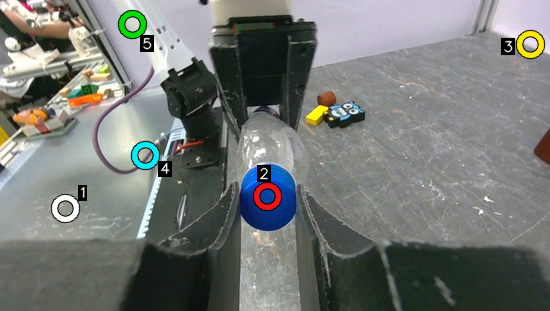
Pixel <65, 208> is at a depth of 19.0 inches.
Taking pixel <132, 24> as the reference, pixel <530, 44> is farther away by 8.8 inches.
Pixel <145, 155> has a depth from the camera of 22.1 inches.
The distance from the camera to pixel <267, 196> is 5.3 inches.
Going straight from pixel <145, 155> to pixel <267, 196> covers 19.6 inches.
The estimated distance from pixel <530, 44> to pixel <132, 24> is 34.0 inches.
